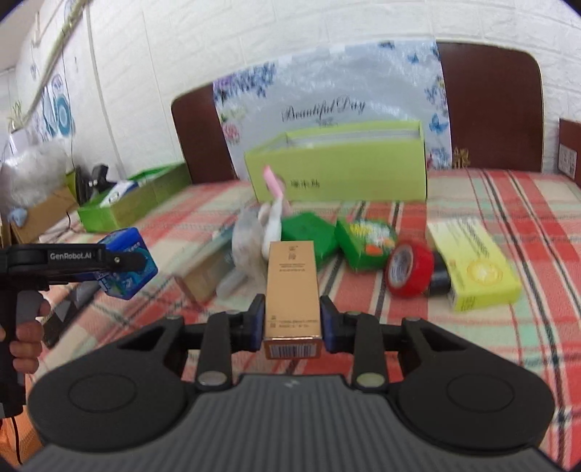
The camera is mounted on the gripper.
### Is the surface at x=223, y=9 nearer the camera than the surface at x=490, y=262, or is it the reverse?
the surface at x=490, y=262

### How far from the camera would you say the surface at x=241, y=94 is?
52.2 cm

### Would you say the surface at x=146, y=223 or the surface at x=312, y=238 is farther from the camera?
the surface at x=146, y=223

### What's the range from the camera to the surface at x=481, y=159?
40.0 cm

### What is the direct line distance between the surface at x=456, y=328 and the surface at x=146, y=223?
56.7 cm

